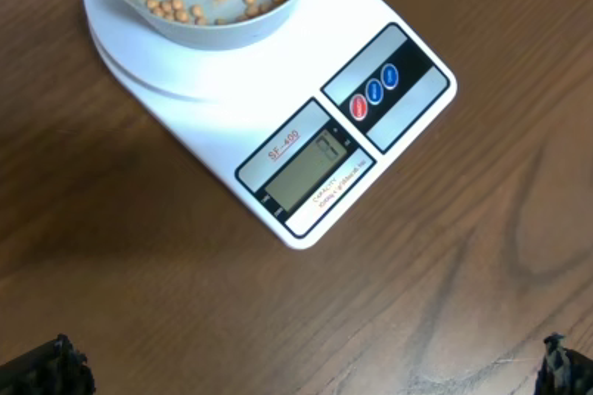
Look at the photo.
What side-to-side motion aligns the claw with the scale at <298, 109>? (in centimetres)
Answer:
left by 1.0 centimeters
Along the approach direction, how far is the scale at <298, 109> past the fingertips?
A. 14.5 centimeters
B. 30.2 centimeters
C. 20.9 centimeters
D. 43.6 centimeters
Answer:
C.
